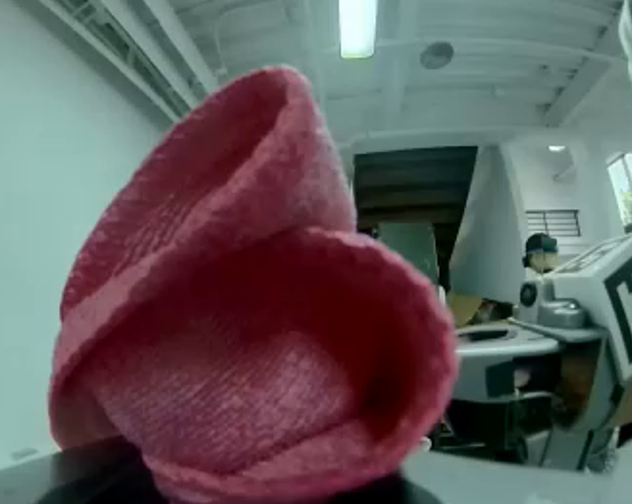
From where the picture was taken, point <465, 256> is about 162.3 inches away.
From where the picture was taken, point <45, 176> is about 34.8 inches away.
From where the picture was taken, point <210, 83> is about 64.8 inches away.
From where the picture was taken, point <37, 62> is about 32.0 inches away.
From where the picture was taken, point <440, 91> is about 94.3 inches away.
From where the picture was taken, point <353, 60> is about 82.4 inches away.
